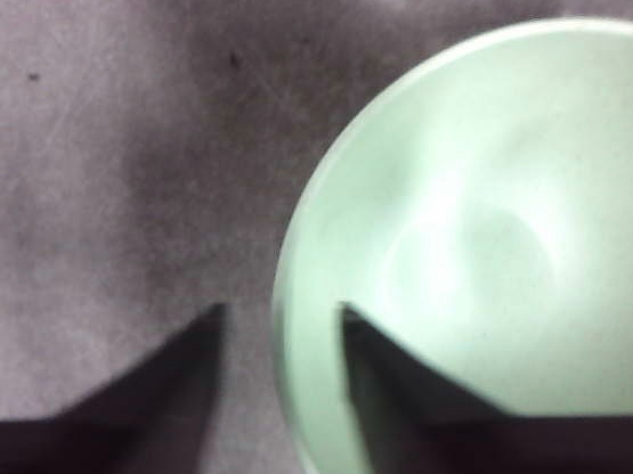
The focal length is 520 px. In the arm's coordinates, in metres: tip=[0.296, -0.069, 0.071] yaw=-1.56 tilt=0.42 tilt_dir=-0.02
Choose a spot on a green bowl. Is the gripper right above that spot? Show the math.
Green bowl: pixel (470, 211)
Where the gripper would land: (282, 319)
Gap right in the picture ≈ 0.068 m
Gap up in the picture ≈ 0.031 m
Picture right, in the arm's axes = (cos(yaw), sin(yaw)) = (cos(-1.56), sin(-1.56)) = (0.011, -1.000)
Picture up, in the arm's axes = (-sin(yaw), cos(yaw)) = (1.000, 0.011)
Move = gap right × picture right + gap up × picture up = 0.068 × (0.011, -1.000) + 0.031 × (1.000, 0.011) = (0.032, -0.068) m
Target = tip + move = (0.296, -0.069) + (0.032, -0.068) = (0.328, -0.137) m
Length of the move = √(0.032² + (-0.068)²) = 0.075 m
Lined up (within 0.02 m)? 0.075 ≥ 0.02, so no
